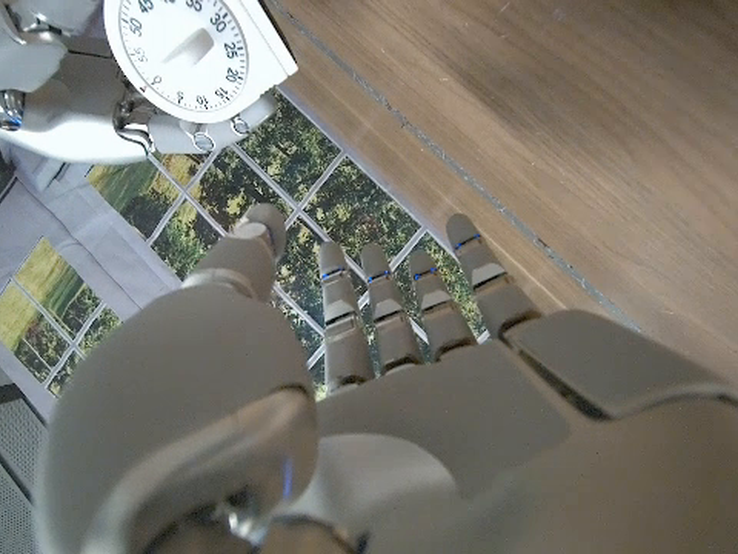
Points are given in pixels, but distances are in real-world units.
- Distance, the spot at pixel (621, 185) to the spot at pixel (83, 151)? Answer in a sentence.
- The spot at pixel (83, 151) lies at a distance from the spot at pixel (621, 185) of about 34.2 centimetres.
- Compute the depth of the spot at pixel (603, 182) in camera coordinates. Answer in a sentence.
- In this image, the depth of the spot at pixel (603, 182) is roughly 20.4 centimetres.
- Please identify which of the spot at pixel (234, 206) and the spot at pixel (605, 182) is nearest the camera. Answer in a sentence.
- Between the spot at pixel (234, 206) and the spot at pixel (605, 182), the one closer to the camera is the spot at pixel (605, 182).
